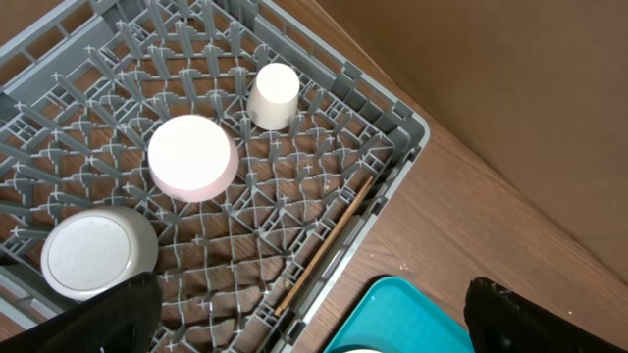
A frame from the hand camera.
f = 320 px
To wedge a folded napkin into the gap between the thin wooden stick at [360, 195] and the white cup at [192, 150], which side of the white cup at [192, 150] should it go against, from the camera's view: right or left?
right
If the thin wooden stick at [360, 195] tows the small cup at [101, 249] behind it, which way is the pair heading in the image, right or left?
right
If you push the small cup at [101, 249] sideways from its left side, as seen from the camera, does it move away from the gripper or toward the gripper?
toward the gripper
A scanner reads this picture one horizontal line at a time, beginning with the bottom line. Which of the white cup at [192, 150] or the small cup at [101, 249] does it reach first?
the small cup
